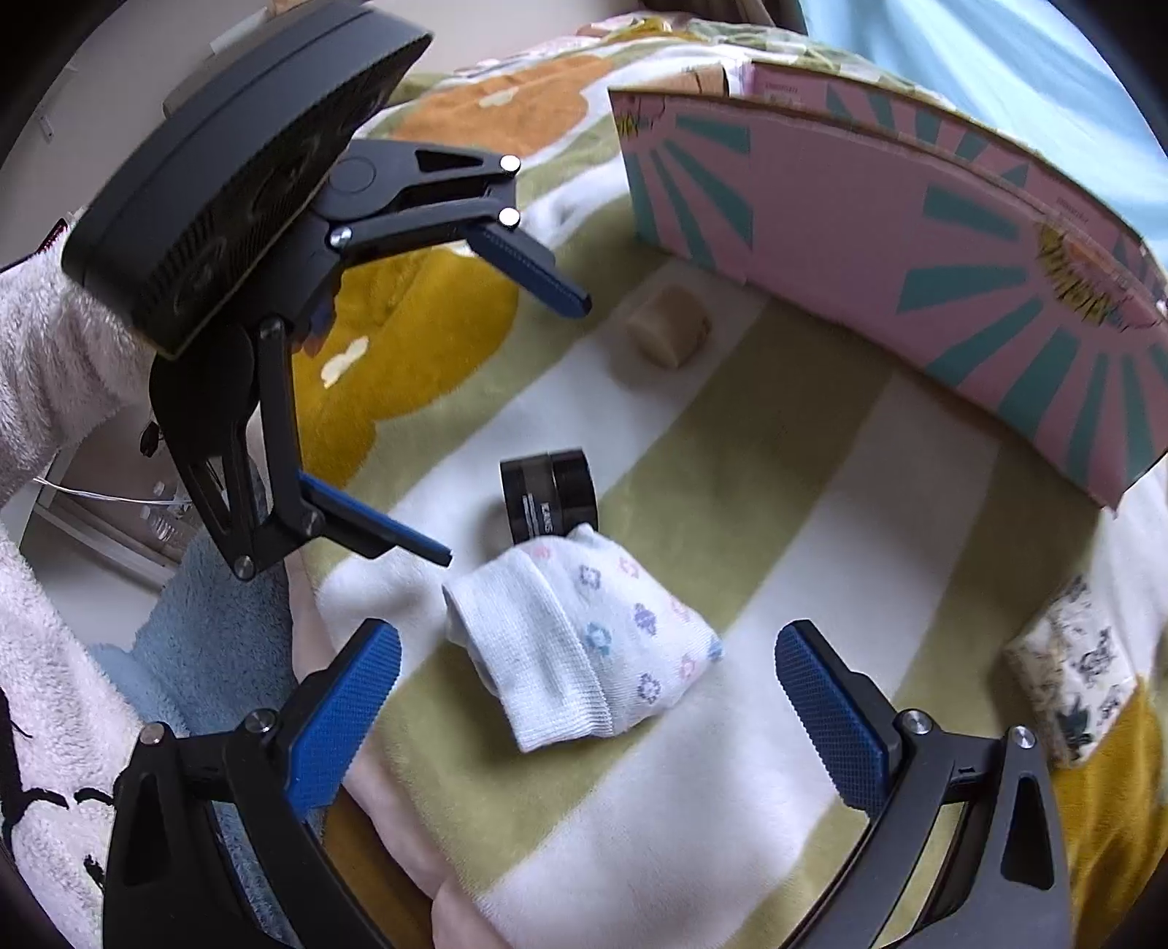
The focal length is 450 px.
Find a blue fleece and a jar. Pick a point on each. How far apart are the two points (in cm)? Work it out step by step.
Blue fleece: at (212, 643), depth ≈ 24.7 cm
Jar: at (548, 497), depth ≈ 15.4 cm
Difference across the image ≈ 30.0 cm
Depth difference = 24.7 - 15.4 = 9.3 cm
Distance = √(difference across the image² + depth difference²) = √(30.0² + 9.3²) = 31.4 cm
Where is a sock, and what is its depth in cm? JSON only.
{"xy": [584, 649], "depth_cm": 11.3}
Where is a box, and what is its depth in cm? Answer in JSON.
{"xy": [912, 269], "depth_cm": 12.7}
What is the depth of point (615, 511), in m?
0.178
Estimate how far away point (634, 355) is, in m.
0.211
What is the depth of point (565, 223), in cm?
27.1
